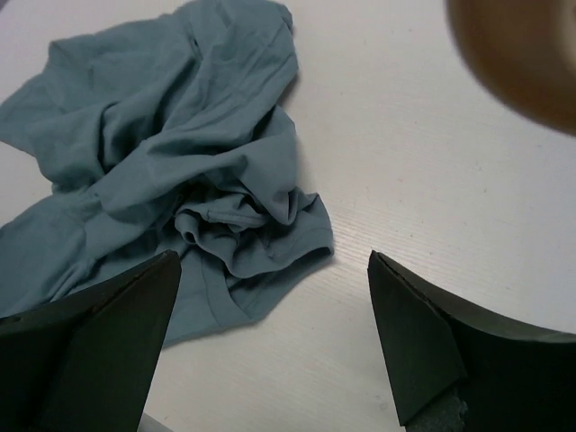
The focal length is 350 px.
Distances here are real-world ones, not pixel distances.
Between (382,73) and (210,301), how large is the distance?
306 millimetres

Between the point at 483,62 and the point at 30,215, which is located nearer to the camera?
the point at 483,62

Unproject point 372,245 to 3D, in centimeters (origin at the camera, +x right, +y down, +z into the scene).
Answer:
(7.9, 2.2, 33.1)

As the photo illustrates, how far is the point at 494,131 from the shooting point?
1.125 feet

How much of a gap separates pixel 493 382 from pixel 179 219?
27.7cm

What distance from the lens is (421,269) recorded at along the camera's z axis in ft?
1.032

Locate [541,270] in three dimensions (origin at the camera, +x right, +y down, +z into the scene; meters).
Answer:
(0.214, 0.041, 0.294)

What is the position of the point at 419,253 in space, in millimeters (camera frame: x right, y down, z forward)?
(120, 29, 320)

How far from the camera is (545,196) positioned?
0.313 metres

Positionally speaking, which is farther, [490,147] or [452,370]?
[490,147]

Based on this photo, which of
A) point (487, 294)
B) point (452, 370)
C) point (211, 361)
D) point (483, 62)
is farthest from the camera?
point (483, 62)

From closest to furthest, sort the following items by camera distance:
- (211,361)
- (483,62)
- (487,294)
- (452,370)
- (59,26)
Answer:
1. (452,370)
2. (487,294)
3. (211,361)
4. (483,62)
5. (59,26)

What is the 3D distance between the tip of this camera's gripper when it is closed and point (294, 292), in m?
0.189

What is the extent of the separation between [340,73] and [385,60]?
0.052 metres

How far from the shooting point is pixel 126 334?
0.333 ft

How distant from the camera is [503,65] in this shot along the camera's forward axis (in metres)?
0.365

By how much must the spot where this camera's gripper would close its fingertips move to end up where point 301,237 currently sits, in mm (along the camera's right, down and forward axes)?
(18, -2, 182)

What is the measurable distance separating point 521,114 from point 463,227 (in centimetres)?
13.3

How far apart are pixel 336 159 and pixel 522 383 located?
32.6cm

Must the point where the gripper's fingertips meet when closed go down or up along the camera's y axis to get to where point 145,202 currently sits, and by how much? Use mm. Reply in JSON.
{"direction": "up", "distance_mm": 33}

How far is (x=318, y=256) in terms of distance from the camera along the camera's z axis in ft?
1.091

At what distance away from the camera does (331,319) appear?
31.6 centimetres

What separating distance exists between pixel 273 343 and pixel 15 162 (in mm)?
421

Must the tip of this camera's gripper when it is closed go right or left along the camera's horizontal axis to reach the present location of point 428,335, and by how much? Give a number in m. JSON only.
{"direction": "right", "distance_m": 0.042}

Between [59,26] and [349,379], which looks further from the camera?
[59,26]

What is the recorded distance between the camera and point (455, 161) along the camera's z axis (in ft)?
1.119

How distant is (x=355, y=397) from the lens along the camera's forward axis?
29.2 centimetres
